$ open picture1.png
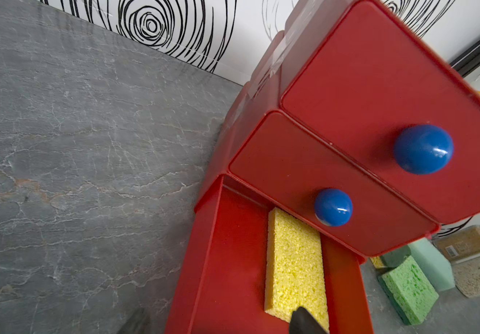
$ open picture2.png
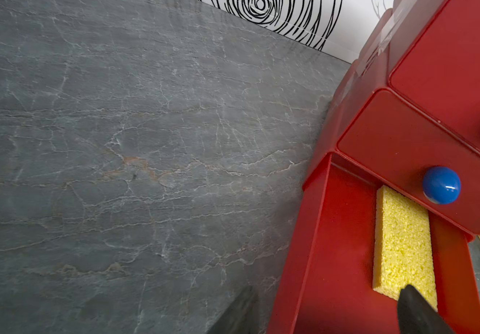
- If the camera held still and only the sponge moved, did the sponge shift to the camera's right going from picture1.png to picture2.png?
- yes
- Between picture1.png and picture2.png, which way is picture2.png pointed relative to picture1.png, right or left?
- left
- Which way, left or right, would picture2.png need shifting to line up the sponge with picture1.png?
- left
